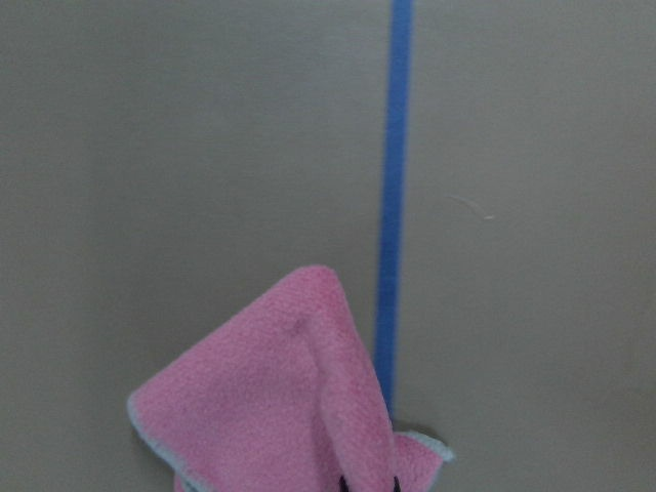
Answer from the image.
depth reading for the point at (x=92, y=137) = 8.0 inches
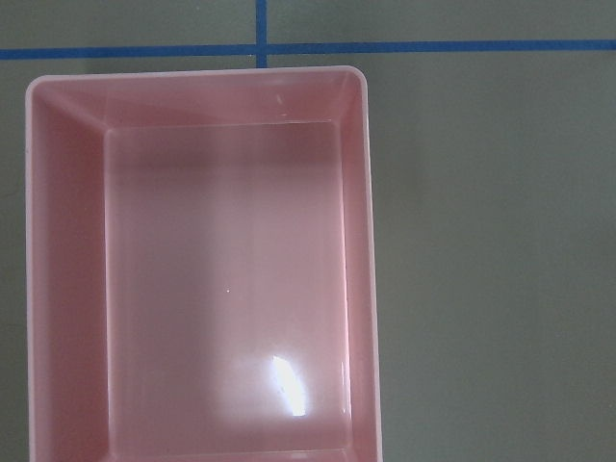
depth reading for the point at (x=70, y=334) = 14.1 inches
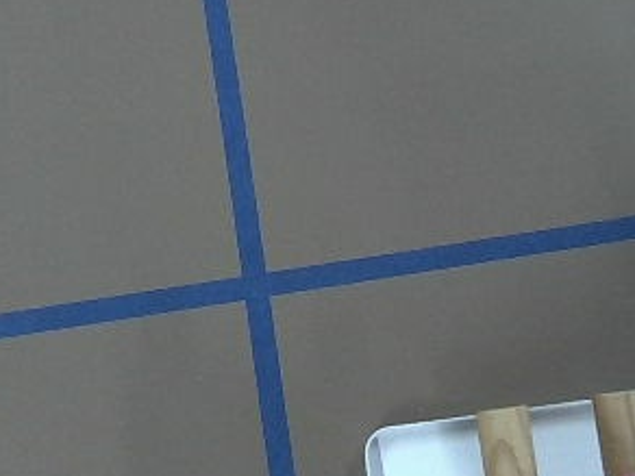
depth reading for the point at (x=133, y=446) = 16.3 inches
